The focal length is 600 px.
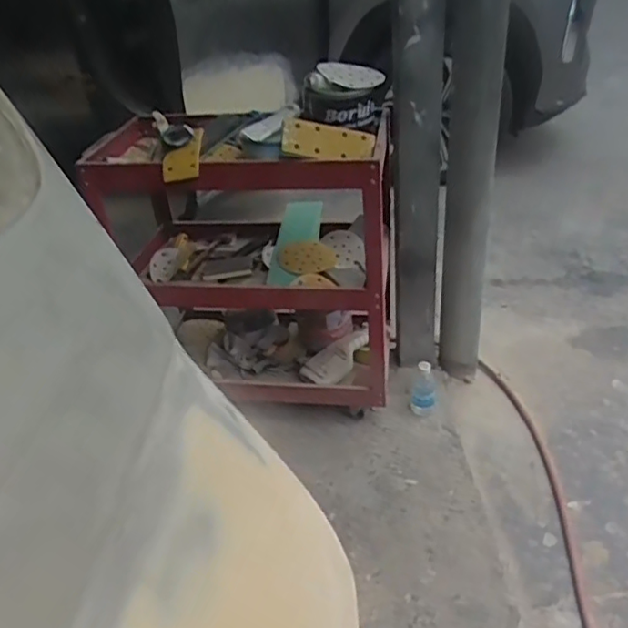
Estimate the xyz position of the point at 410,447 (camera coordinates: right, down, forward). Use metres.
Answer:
(0.252, 0.346, 1.560)

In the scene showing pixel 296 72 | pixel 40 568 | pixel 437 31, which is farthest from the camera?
pixel 296 72

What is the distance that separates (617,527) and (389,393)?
65.9cm

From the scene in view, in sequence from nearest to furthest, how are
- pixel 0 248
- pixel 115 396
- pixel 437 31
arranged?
1. pixel 0 248
2. pixel 115 396
3. pixel 437 31

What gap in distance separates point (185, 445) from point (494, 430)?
1382 millimetres

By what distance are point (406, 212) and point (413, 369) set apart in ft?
1.60

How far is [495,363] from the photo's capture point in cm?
184.5

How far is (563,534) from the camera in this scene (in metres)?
1.36

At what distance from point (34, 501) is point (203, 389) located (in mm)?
193

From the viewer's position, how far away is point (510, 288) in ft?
7.33

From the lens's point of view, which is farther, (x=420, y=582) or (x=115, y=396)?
(x=420, y=582)

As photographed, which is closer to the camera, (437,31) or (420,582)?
(420,582)

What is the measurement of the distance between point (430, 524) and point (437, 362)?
0.59m

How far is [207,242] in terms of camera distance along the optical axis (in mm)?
1751

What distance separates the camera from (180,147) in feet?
4.20

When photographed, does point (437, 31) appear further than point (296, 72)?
No

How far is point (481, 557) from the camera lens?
1.29m

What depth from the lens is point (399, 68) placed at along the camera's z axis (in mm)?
1553

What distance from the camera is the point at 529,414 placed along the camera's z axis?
5.504ft

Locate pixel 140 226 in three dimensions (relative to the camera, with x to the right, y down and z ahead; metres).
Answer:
(-0.619, -0.314, 2.144)

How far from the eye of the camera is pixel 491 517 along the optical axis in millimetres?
1382

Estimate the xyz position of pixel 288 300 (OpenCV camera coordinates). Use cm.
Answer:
(-6.1, -3.1, 141.2)

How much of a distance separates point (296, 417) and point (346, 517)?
0.30m
